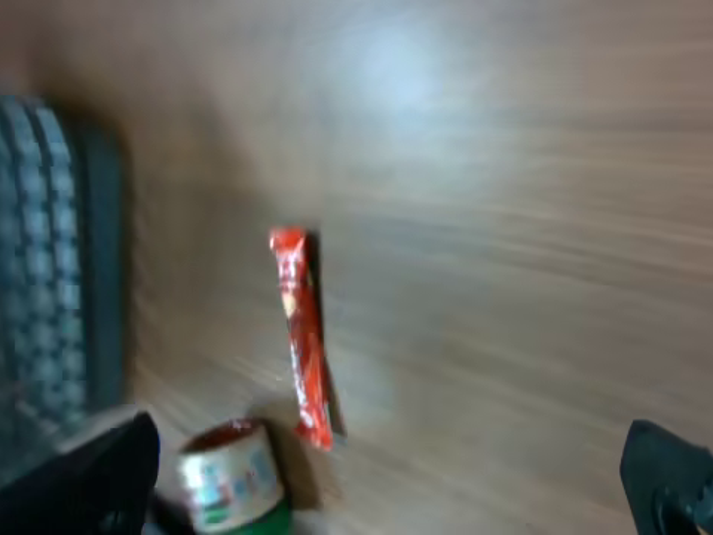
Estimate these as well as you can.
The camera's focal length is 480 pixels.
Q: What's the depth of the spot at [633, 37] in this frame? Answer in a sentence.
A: Along the camera's viewing axis, the spot at [633, 37] is 193 mm out.
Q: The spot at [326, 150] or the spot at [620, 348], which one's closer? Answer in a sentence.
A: Between the spot at [620, 348] and the spot at [326, 150], the one more in the foreground is the spot at [620, 348].
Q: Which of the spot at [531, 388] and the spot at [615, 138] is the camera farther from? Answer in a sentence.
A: Of the spot at [531, 388] and the spot at [615, 138], the one sitting further away is the spot at [531, 388].
